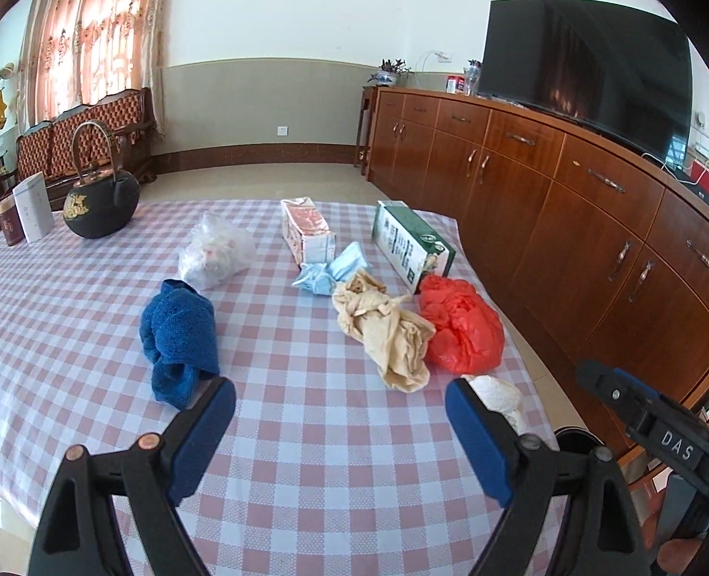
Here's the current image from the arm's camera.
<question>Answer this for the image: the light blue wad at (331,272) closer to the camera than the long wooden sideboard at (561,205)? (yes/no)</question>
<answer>yes</answer>
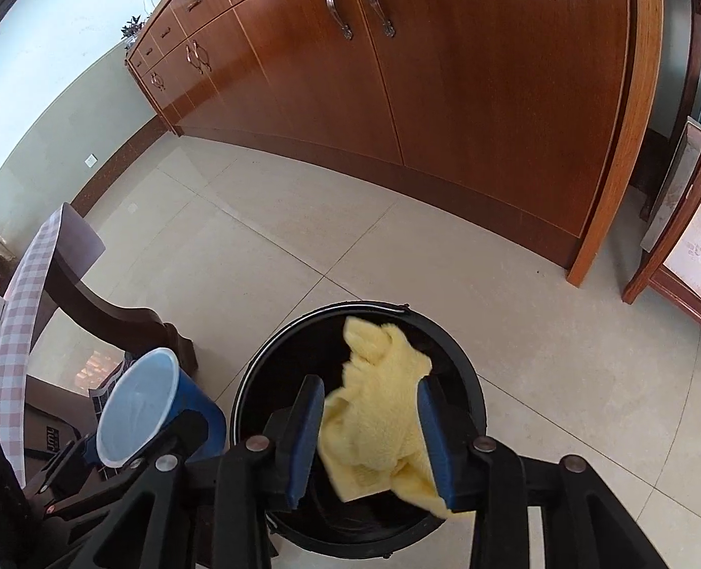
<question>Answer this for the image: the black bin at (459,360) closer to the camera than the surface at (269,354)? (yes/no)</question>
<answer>yes</answer>
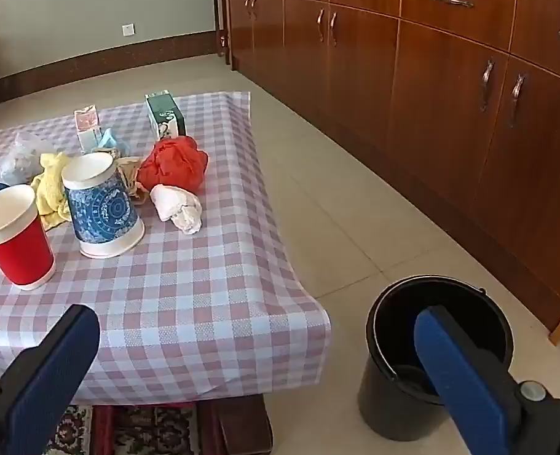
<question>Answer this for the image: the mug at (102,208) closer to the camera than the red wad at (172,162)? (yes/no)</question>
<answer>yes</answer>
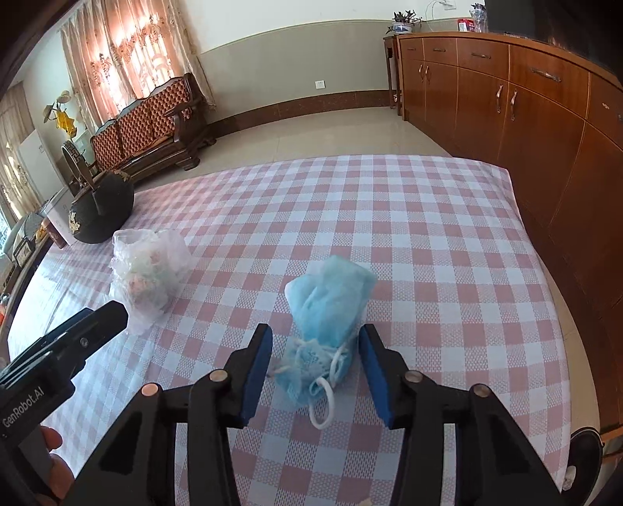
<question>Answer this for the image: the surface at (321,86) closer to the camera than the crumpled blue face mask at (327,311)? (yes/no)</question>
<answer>no</answer>
